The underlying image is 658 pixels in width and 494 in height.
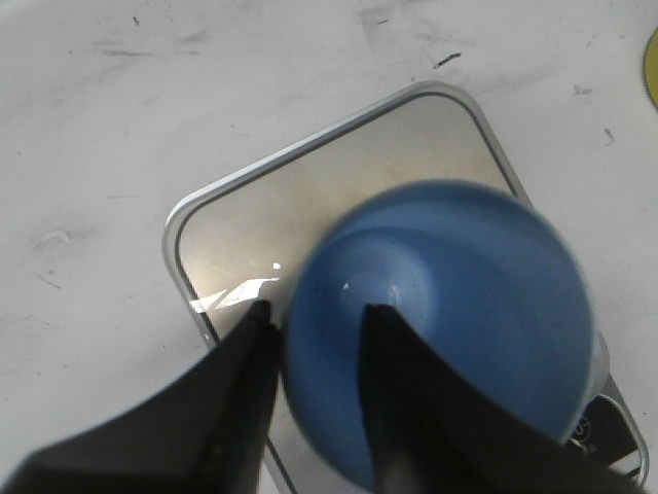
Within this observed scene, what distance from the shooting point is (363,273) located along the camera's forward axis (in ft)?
0.606

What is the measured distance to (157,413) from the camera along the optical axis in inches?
2.89

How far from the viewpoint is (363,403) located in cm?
12.6

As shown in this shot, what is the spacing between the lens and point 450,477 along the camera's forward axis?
69mm

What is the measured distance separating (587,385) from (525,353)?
19mm

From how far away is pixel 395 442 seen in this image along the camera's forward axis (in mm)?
96

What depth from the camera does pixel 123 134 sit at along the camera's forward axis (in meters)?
0.238

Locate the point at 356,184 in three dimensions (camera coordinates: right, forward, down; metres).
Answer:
(0.011, 0.201, -0.016)

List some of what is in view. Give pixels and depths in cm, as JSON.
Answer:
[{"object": "cup", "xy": [464, 310], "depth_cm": 17.4}]

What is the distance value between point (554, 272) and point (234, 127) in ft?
0.500

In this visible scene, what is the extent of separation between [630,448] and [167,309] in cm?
21.2

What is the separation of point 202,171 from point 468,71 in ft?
0.450

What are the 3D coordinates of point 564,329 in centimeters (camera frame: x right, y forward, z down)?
(7.4, 16.0, 3.3)

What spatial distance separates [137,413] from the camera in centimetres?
7.3

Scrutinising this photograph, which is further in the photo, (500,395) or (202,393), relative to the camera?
(500,395)

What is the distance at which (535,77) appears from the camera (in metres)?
0.249

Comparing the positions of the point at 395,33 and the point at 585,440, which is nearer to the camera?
the point at 585,440

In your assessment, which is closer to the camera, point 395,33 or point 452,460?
point 452,460
